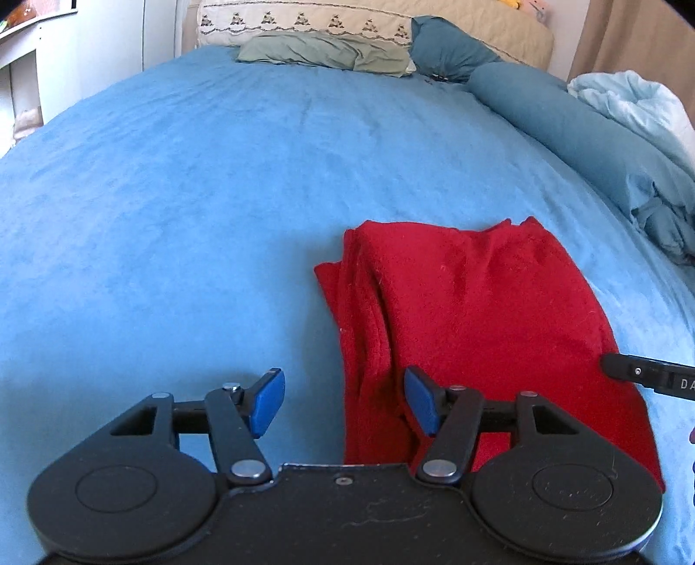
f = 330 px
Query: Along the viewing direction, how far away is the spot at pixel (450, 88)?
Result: 95.7 centimeters
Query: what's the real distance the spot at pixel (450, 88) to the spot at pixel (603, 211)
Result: 81.0 centimeters
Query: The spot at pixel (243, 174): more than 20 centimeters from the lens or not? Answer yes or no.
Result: Yes
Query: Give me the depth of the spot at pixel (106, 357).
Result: 15.1 centimeters
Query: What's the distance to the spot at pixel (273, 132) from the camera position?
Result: 39.7 centimeters
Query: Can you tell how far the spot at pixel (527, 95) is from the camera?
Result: 67.7 centimeters
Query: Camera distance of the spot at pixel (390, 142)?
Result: 43.5 centimeters
